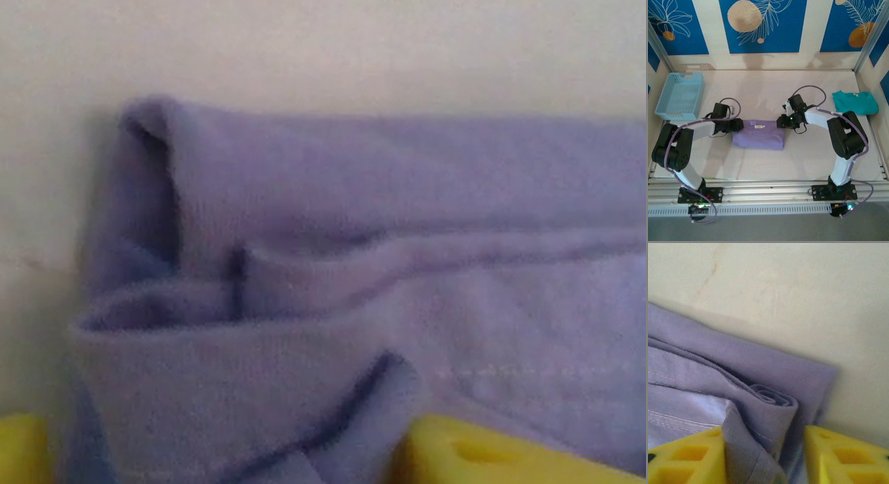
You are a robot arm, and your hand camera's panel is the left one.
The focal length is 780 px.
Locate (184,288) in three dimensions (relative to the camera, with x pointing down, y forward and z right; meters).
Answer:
(0.005, 0.088, -0.016)

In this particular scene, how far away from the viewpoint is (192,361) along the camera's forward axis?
0.082 m

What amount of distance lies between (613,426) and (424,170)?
46 mm

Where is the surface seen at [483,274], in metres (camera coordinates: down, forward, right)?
(0.004, 0.109, 0.021)

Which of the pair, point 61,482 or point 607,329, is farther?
point 607,329

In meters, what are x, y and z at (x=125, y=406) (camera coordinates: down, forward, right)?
(0.017, 0.080, -0.020)

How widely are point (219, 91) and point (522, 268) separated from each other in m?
0.049

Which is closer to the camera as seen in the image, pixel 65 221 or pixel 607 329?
pixel 65 221

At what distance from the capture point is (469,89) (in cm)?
13.0

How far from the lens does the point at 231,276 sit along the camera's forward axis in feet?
0.299

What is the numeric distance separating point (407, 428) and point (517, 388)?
0.026 meters

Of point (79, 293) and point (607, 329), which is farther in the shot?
point (607, 329)

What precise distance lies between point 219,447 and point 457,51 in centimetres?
7.6

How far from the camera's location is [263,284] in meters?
0.090

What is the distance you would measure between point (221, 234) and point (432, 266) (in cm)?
3.0

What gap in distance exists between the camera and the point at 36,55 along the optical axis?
3.54 inches

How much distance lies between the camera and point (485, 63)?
13.1 centimetres

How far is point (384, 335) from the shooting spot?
0.310ft

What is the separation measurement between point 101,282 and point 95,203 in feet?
0.034

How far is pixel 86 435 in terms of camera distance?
9.2 centimetres

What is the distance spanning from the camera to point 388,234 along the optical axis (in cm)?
10.3
